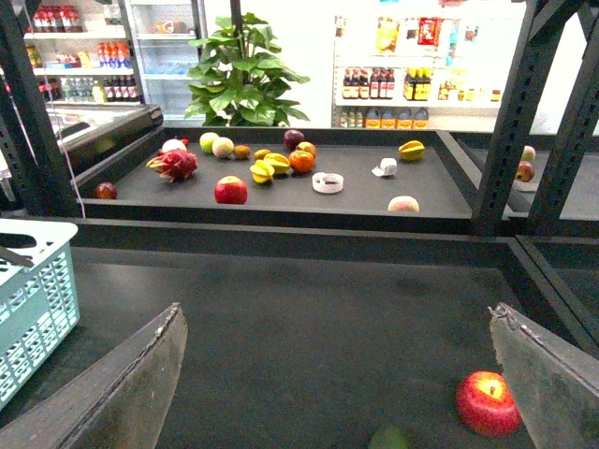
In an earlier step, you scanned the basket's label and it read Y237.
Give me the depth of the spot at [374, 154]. 139.6 centimeters
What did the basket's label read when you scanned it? The basket's label read Y237.
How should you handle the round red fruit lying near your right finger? Grip it gently around its sides so that it doesn't bruise or roll away.
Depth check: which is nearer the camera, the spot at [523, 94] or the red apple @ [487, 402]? the red apple @ [487, 402]
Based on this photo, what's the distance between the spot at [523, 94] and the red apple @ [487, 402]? 52.8 centimeters
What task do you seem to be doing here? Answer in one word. Picking
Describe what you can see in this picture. Two gripper fingers reach over a dark surface with a round red fruit and a dark green item, with a pale perforated basket on the left, assorted fruit on a black display behind, and a leafy plant and shelves of bottles and other goods in the background.
